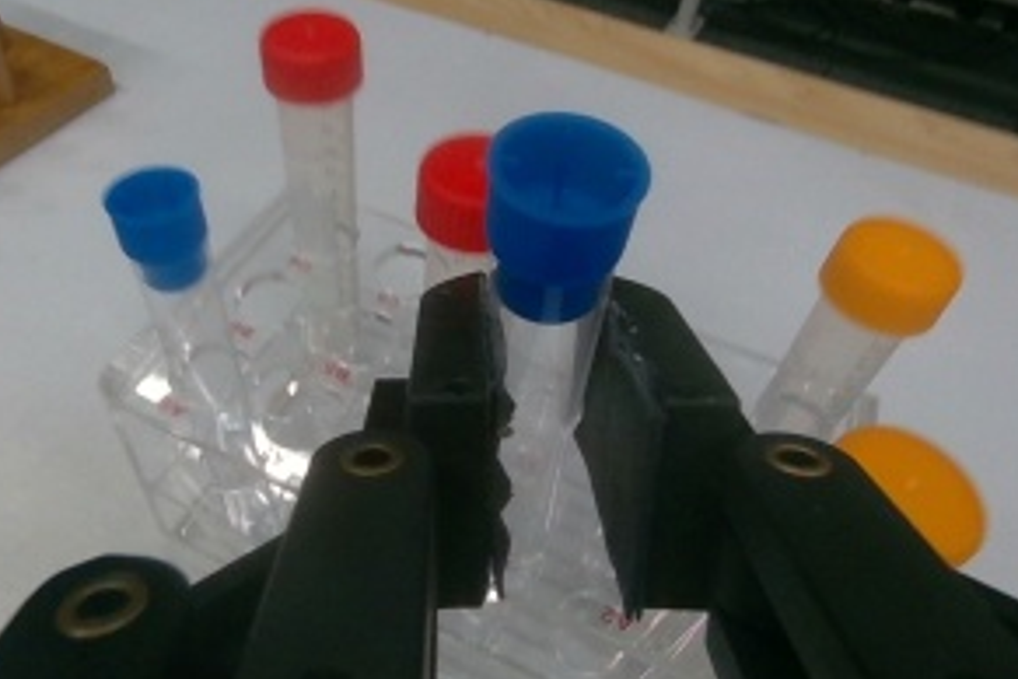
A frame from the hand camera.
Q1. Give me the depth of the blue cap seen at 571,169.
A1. 6.3 cm

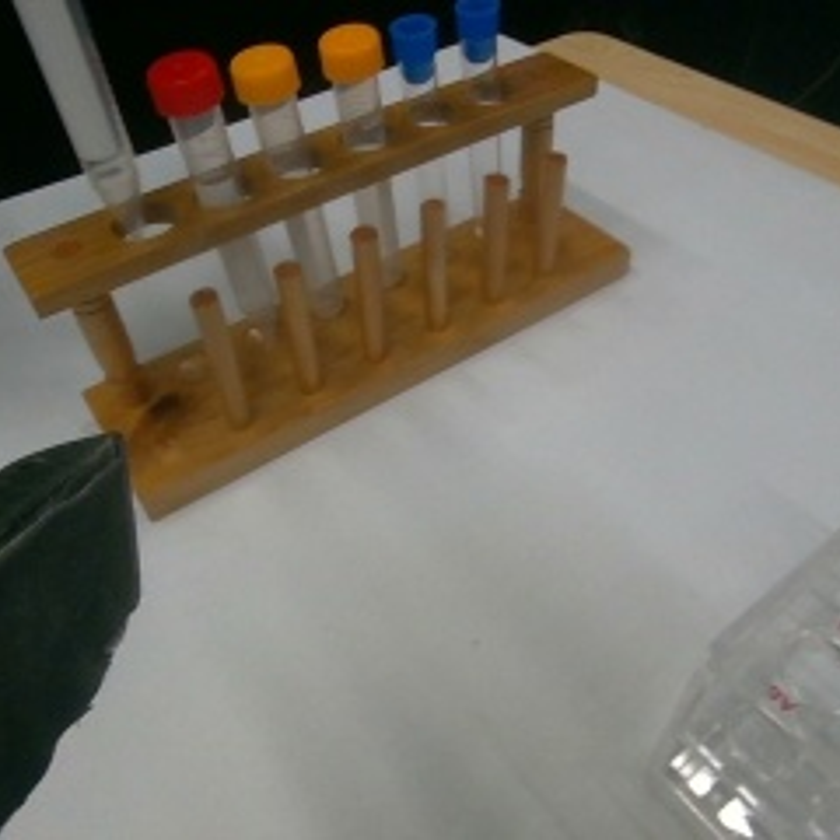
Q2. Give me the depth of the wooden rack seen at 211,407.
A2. 29.6 cm

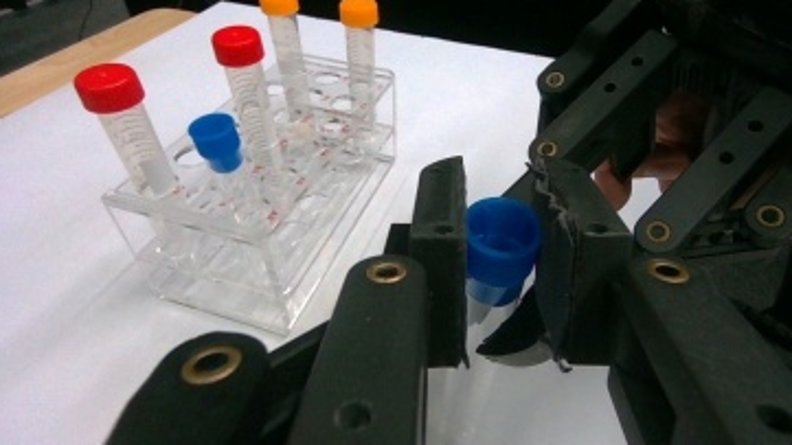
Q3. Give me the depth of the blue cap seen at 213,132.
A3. 17.6 cm

